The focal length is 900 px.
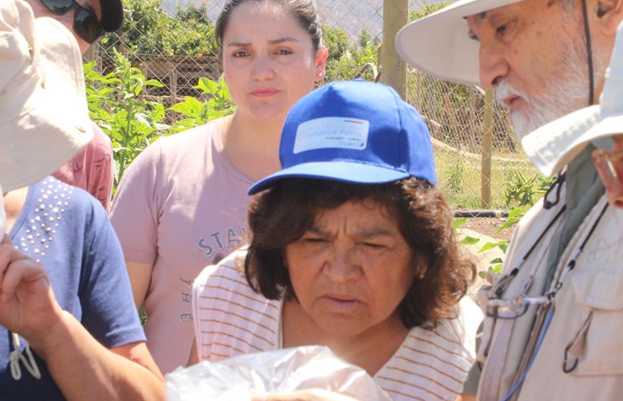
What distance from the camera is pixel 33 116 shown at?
1936 millimetres

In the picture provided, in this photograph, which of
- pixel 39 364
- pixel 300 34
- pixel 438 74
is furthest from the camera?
pixel 300 34

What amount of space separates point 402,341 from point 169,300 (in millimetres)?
1017

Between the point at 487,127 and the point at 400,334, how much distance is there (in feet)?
17.7

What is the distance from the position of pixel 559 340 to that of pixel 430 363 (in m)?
0.50

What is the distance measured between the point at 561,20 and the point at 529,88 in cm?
17

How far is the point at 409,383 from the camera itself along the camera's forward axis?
2067mm

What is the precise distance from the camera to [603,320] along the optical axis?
1587 mm

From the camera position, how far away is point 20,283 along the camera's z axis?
1845 millimetres

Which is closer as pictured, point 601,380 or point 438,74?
point 601,380

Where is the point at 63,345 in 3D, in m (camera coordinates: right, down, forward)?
(-0.52, 0.30, 1.89)

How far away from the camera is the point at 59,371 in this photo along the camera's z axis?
1.90 m

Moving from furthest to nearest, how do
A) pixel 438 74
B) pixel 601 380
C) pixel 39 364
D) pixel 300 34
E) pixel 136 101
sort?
1. pixel 136 101
2. pixel 300 34
3. pixel 438 74
4. pixel 39 364
5. pixel 601 380

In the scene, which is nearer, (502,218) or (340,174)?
(340,174)

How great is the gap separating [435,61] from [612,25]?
2.33 ft

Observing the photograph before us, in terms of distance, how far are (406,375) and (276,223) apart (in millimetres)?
469

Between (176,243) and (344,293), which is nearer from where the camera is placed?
(344,293)

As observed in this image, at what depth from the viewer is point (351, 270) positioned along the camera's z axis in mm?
2079

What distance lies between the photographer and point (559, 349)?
5.41 feet

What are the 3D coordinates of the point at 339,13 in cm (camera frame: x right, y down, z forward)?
(18, -119, 576)

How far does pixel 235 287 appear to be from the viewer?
7.51 ft

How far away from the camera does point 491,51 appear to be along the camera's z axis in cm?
214

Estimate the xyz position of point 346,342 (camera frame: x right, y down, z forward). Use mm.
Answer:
(87, 348, 2198)
